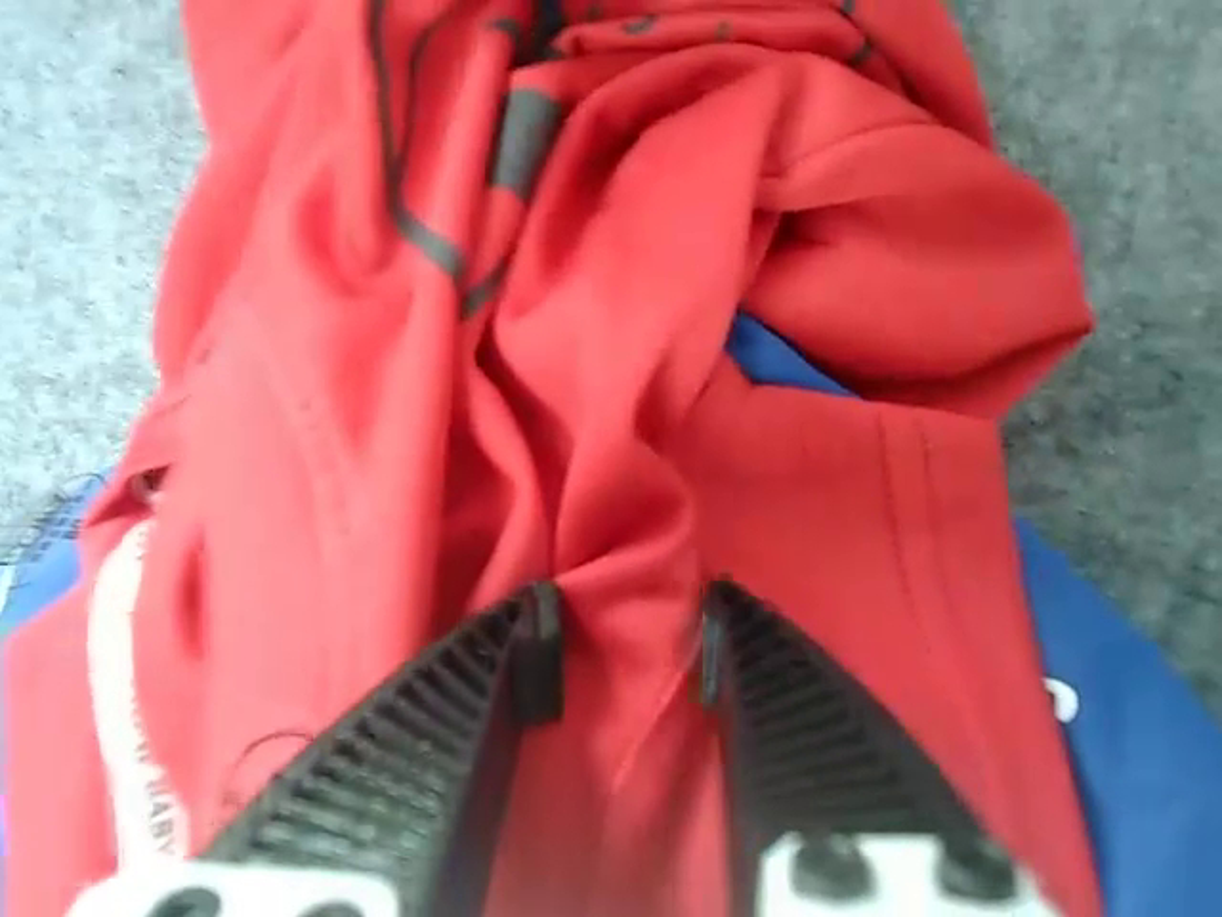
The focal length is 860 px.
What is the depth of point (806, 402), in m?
0.13
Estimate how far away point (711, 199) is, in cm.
12.5
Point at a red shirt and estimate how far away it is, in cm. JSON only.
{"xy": [860, 249], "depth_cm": 13.8}
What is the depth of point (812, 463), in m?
0.13
